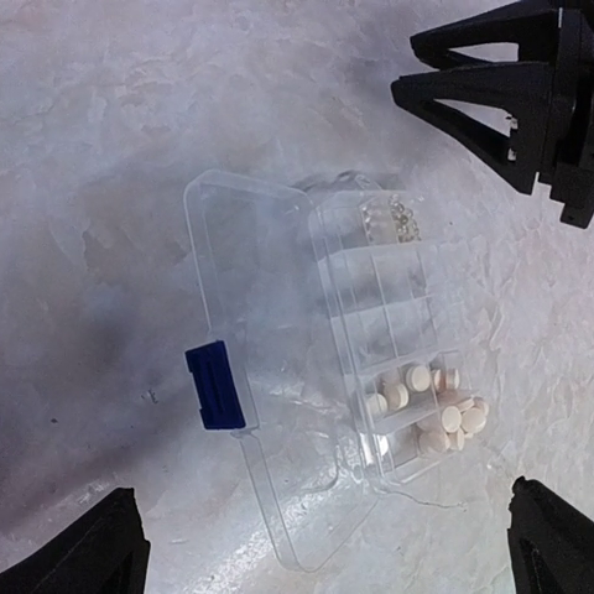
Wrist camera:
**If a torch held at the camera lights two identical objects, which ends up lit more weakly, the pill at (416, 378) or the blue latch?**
the pill

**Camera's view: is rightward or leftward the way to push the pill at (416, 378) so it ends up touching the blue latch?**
leftward

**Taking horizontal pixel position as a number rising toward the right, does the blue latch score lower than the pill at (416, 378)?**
yes

